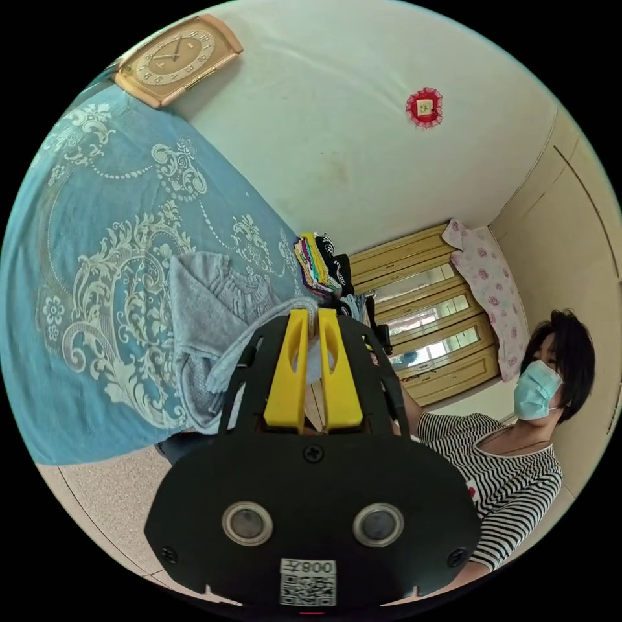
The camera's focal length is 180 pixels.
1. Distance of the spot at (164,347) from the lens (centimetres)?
~22.3 cm
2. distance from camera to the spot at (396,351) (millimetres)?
~1575 mm
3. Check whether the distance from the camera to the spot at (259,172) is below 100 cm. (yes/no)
yes
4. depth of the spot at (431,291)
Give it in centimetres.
~149.3 cm
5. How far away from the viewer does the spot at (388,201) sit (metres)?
~1.098 m
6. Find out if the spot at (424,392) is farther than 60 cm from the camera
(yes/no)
yes
